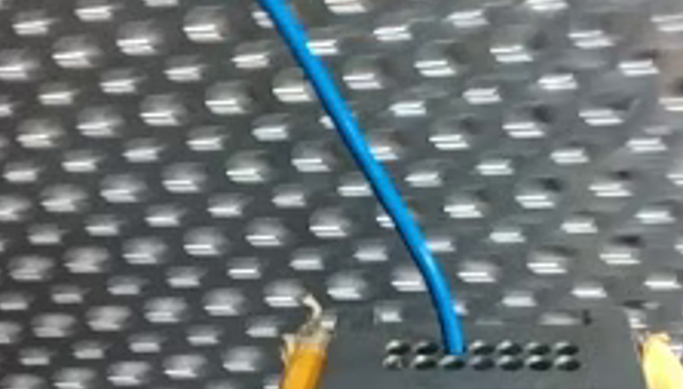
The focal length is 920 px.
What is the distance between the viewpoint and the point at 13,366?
1.040 ft

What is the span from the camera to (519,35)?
0.231m

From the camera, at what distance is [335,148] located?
0.841ft

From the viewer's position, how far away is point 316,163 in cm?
25.9

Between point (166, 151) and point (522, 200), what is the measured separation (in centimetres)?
10.2

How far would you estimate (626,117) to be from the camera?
23.0cm

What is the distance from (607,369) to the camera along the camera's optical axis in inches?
4.34

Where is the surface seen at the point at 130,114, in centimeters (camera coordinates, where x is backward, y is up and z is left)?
(-27.1, 2.2, 5.8)

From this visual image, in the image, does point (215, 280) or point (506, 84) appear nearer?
point (506, 84)

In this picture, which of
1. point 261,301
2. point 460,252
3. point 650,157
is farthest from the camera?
point 261,301

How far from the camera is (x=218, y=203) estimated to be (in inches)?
10.74

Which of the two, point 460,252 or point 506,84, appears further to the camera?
point 460,252

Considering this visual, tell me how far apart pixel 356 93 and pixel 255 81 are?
0.028 metres

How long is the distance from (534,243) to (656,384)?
134 millimetres

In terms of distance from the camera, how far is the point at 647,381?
0.381 feet

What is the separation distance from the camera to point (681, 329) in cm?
24.5

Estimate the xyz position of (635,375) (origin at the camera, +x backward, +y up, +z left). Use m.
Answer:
(-0.108, -0.022, -0.036)

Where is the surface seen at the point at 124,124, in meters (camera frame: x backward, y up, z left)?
(-0.273, 0.020, 0.060)

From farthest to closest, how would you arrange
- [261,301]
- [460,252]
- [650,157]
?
[261,301], [460,252], [650,157]

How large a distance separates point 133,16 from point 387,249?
93 mm

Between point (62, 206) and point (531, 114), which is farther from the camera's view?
point (62, 206)

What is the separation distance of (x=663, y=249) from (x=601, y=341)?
134 millimetres

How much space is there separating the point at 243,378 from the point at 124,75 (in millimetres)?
98
